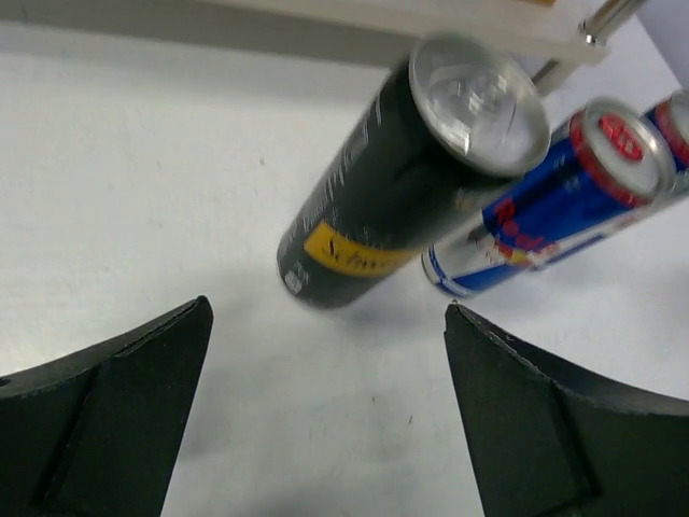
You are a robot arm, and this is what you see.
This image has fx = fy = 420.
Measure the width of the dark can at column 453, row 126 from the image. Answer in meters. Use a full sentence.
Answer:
The physical width of the dark can at column 453, row 126 comes out to 0.049 m.
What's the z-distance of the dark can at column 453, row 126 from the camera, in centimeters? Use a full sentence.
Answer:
From the viewpoint of this photo, the dark can at column 453, row 126 is 12.1 cm away.
